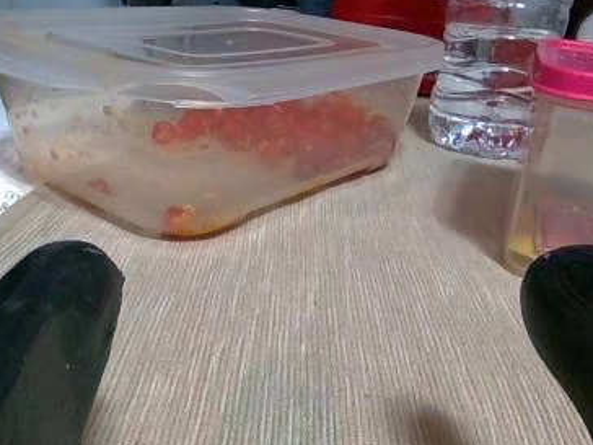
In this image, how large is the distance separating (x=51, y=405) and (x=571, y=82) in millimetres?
171

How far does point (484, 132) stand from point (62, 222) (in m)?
0.21

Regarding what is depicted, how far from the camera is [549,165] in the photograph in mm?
206

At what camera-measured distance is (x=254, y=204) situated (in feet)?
0.75

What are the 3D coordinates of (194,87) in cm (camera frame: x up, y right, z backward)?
(3.8, -2.9, -18.3)

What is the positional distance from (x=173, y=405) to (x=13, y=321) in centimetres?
8.2

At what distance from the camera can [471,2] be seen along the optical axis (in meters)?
0.33

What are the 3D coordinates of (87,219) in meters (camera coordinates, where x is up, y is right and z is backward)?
(0.001, -0.071, -0.220)

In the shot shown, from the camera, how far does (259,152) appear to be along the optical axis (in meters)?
0.22

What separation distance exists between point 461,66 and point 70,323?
293 millimetres

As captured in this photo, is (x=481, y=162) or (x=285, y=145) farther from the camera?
(x=481, y=162)

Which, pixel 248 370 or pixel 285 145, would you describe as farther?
pixel 285 145

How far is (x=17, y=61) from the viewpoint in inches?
8.22

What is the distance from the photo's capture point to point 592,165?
202 mm

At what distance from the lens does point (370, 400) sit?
156 mm

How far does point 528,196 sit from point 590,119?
3.0 centimetres

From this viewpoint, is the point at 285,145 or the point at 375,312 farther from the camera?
the point at 285,145

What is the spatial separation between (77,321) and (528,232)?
0.17 m

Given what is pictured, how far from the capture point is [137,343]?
0.545 ft

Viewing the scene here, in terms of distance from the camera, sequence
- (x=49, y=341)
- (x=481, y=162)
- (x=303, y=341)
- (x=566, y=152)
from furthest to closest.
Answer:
(x=481, y=162) → (x=566, y=152) → (x=303, y=341) → (x=49, y=341)

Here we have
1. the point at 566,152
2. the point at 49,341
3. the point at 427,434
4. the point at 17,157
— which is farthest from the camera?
the point at 17,157

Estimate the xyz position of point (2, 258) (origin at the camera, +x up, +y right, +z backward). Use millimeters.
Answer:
(-10, -87, -192)

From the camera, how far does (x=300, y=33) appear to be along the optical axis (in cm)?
32.4
